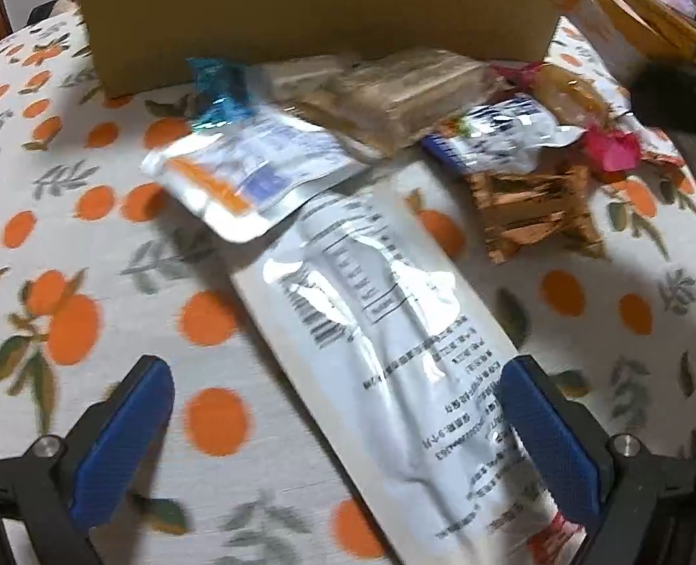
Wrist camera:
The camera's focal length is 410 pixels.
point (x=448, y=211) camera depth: 15.9 cm
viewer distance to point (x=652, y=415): 11.8 cm
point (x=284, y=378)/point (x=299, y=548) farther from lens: Point (x=284, y=378)
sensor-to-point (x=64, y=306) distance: 12.1 cm
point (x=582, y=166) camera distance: 16.0 cm
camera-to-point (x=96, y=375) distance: 11.1 cm
